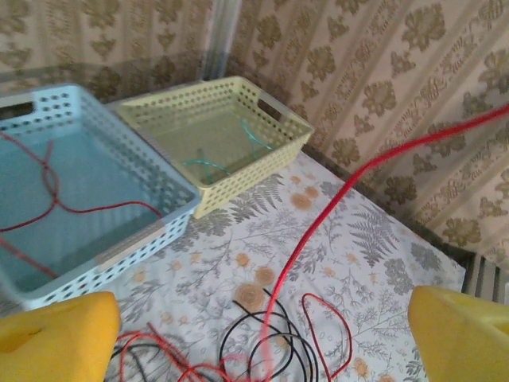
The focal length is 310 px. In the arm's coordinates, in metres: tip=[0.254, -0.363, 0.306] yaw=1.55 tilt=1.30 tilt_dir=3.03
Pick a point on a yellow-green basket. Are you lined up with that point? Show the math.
Yellow-green basket: at (246, 181)
Spot straight below the gripper: below the image
Gap right in the image ≈ 0.051 m
Gap up in the image ≈ 0.340 m
Image right, in the arm's axes = (cos(yaw), sin(yaw)) = (cos(1.55), sin(1.55)) = (0.021, 1.000)
Image up, in the arm's axes = (-sin(yaw), cos(yaw)) = (-1.000, 0.021)
Move = gap right · image right + gap up · image up = 0.051 · (0.021, 1.000) + 0.340 · (-1.000, 0.021) = (-0.339, 0.058) m
New position = tip + move = (0.254, -0.363) + (-0.339, 0.058) = (-0.085, -0.305) m
Length of the move = √((-0.339)² + 0.058²) = 0.344 m
Lined up (within 0.02 m)? 0.344 ≥ 0.02, so no
